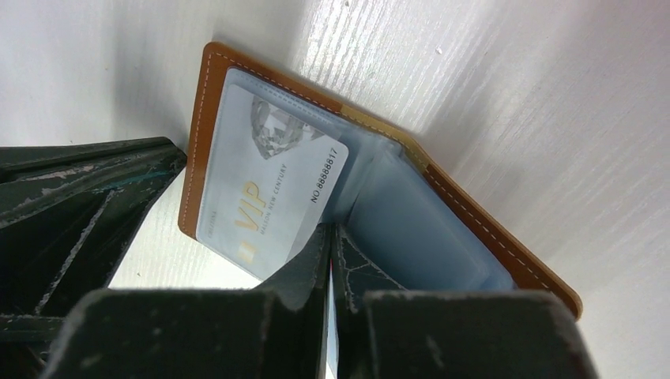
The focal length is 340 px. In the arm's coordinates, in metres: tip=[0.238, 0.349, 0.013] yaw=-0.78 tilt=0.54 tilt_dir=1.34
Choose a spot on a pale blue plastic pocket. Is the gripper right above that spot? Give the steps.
Pale blue plastic pocket: pixel (419, 229)
Going straight down, the gripper lands at: (333, 222)
Error right in the image ≈ 0.038 m
Error up in the image ≈ 0.013 m (measured in the arm's xy plane; from this camera angle, the point appears below the landing spot)
Image right, in the arm's axes = (cos(yaw), sin(yaw)) = (cos(-0.78), sin(-0.78)) = (0.711, -0.703)
Image up, in the arm's axes = (-sin(yaw), cos(yaw)) = (0.703, 0.711)
Move = error right × image right + error up × image up = 0.038 × (0.711, -0.703) + 0.013 × (0.703, 0.711) = (0.036, -0.017) m
Target = tip + move = (0.238, 0.349) + (0.036, -0.017) = (0.274, 0.332) m
Distance to move = √(0.036² + (-0.017)²) = 0.040 m
Lined up (within 0.02 m)? 0.040 ≥ 0.02, so no
